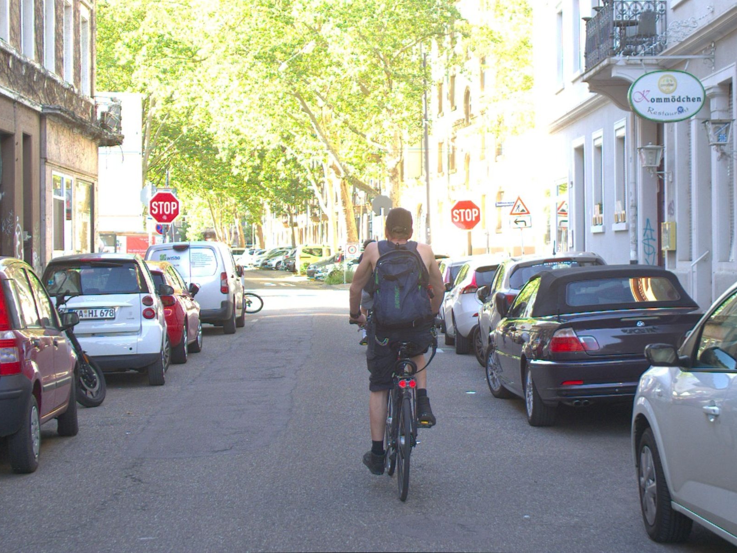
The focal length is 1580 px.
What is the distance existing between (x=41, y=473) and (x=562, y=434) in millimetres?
4640

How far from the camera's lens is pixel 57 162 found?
112 ft

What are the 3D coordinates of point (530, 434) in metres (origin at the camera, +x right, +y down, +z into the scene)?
(1.37, 1.33, 13.35)

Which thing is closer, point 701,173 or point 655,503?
point 655,503

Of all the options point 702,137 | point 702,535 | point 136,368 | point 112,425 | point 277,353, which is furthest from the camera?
point 702,137

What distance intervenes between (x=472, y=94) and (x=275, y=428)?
217 ft

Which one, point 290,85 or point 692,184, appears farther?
point 290,85

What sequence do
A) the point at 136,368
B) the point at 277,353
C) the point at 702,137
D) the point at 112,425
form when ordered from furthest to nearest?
1. the point at 702,137
2. the point at 277,353
3. the point at 136,368
4. the point at 112,425

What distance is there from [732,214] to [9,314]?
14.4 meters

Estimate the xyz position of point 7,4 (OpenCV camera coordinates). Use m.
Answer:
(-6.69, -5.00, 29.24)

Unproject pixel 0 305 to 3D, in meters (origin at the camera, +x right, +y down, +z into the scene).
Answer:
(-2.47, 0.19, 10.60)

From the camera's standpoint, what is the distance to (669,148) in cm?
2582

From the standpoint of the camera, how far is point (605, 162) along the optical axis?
3416 centimetres

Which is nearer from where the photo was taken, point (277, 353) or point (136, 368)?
point (136, 368)

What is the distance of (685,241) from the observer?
2565 cm

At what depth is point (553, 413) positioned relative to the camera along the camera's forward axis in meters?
13.6

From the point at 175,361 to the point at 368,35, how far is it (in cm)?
4530

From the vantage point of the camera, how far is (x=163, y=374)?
20.0m

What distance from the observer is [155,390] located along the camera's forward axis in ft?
58.1

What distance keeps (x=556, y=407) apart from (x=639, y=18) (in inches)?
746

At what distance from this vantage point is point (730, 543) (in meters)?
7.16

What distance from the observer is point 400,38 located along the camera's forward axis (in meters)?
64.4

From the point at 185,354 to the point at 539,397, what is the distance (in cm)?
877
